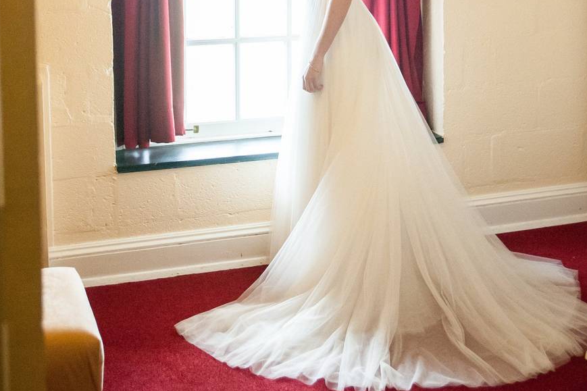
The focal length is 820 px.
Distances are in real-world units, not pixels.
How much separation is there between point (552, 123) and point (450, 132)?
0.56 meters

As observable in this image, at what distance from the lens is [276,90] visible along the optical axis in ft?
13.3

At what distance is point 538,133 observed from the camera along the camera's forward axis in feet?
13.3

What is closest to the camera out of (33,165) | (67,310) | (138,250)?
(33,165)

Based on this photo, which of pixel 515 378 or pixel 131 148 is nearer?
pixel 515 378

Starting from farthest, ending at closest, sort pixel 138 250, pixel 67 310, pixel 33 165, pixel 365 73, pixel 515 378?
pixel 138 250 > pixel 365 73 > pixel 515 378 > pixel 67 310 > pixel 33 165

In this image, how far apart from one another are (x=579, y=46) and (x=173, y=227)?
216 centimetres

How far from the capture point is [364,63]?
2.89m

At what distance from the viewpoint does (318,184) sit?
2982 millimetres

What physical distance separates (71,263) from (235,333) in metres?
0.94

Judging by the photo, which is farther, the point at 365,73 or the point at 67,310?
the point at 365,73

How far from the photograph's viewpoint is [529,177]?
4070mm

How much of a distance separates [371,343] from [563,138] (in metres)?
2.03

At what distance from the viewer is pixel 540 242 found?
3.83 meters

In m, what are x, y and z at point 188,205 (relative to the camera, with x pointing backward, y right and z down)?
(-3.53, -0.45, 0.04)

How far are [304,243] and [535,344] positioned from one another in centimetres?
83

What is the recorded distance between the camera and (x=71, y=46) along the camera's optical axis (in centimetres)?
321

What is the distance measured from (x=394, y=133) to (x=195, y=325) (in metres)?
0.97

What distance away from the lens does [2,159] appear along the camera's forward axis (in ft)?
2.08

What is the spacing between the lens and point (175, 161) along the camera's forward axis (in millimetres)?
3428

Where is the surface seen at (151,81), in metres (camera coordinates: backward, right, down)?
(-3.50, -0.60, -0.49)

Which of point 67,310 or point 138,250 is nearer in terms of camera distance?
point 67,310

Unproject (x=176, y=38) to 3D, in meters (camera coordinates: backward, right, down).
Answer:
(-3.54, -0.50, -0.68)
